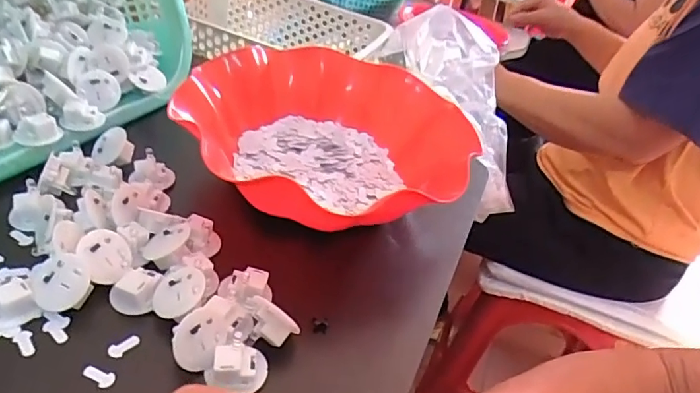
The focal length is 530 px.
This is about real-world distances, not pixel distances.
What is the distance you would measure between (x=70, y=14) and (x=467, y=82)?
436mm

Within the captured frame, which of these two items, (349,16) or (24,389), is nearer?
(24,389)

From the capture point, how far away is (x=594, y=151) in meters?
0.770

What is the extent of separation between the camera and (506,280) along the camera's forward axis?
2.846 feet

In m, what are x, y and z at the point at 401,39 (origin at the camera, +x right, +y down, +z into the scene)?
(0.058, -0.176, 0.598)

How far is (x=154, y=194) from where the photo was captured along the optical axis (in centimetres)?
37.8

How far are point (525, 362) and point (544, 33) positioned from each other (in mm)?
802

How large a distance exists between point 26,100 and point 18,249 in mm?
130

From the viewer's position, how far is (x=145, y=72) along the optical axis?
46.6 centimetres

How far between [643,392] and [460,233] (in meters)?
0.173

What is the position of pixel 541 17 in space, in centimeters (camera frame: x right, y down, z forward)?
(36.0, -33.8, 101.6)

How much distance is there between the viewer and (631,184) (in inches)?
28.56

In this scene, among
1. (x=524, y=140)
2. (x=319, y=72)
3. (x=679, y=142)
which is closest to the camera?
(x=319, y=72)

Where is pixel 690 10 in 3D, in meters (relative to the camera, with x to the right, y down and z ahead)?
(0.394, -0.216, 0.630)

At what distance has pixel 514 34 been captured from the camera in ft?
3.622

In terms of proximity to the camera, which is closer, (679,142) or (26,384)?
(26,384)

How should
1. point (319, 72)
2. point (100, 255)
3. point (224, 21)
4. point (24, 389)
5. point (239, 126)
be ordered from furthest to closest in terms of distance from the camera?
1. point (224, 21)
2. point (319, 72)
3. point (239, 126)
4. point (100, 255)
5. point (24, 389)

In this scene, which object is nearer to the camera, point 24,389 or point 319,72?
point 24,389

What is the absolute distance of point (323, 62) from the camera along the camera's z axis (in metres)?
0.505

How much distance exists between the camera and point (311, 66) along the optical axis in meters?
0.506

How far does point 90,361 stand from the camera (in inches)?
10.66

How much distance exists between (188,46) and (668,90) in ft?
1.719

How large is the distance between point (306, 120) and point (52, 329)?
28.1cm
